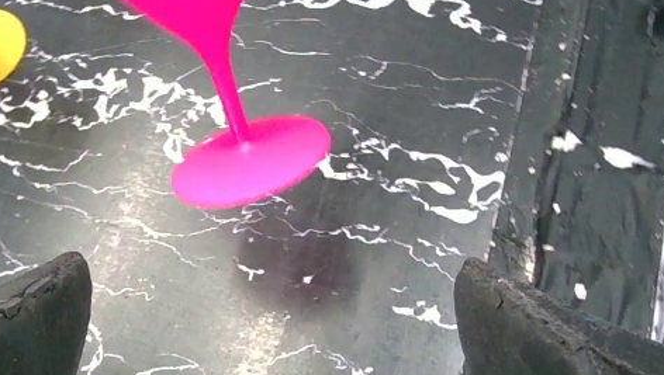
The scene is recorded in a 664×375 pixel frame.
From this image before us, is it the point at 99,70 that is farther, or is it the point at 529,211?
the point at 99,70

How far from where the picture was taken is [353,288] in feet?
1.176

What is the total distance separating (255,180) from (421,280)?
0.149 meters

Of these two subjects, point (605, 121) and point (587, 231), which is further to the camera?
point (605, 121)

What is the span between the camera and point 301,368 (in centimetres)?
34.1

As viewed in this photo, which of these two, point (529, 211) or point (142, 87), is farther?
point (142, 87)

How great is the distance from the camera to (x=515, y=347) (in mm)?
113

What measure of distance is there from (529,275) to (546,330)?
0.282 m

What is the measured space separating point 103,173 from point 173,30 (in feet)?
0.645

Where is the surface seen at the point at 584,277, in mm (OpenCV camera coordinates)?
(144, 52, 360)

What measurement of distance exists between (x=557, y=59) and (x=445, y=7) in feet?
0.273

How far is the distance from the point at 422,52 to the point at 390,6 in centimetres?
4.5

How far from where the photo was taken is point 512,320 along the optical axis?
0.114m

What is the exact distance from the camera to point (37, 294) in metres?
0.111

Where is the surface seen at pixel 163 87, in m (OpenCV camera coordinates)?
(-0.117, -0.070, 0.416)

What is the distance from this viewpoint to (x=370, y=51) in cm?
42.2

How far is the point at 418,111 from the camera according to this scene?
403 millimetres

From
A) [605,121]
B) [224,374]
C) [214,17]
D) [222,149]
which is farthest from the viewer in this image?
[605,121]

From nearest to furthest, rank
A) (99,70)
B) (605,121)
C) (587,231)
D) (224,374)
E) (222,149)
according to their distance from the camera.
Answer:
(222,149) < (224,374) < (587,231) < (605,121) < (99,70)

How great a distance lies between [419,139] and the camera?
15.54 inches

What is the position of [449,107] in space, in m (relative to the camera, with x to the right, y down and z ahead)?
(0.075, -0.052, 0.403)

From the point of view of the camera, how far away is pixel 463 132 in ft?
1.298

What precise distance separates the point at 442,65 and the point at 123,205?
23.1 centimetres
